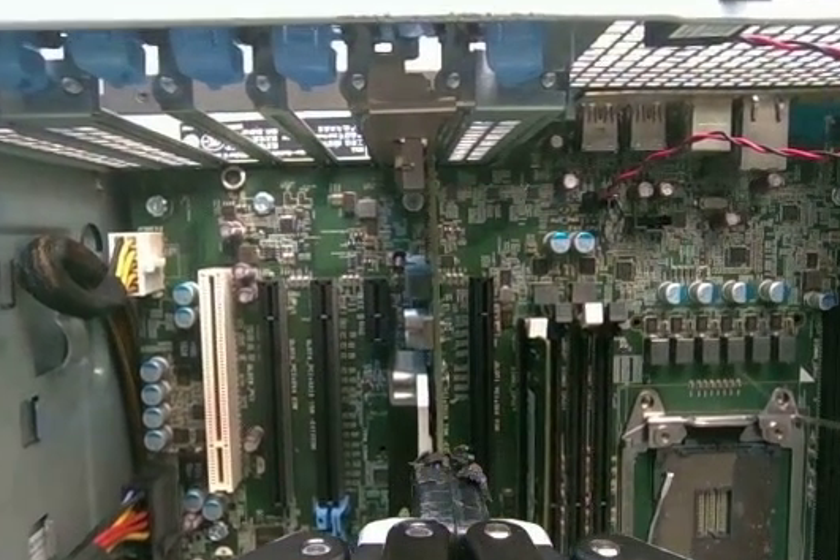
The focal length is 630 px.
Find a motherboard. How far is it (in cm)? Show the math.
Pixel: (556, 321)
Edge pixels: (141, 315), (833, 358)
Span in the image = √((833 − 141)² + (358 − 315)²) = 693 px
Actual span ≈ 27.9 cm
Distance from the camera = focal length × actual span ÷ span in the image = 630 × 27.9 ÷ 693 = 25.4 cm
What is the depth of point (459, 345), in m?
0.25
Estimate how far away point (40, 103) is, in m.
0.13
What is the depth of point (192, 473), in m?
0.25
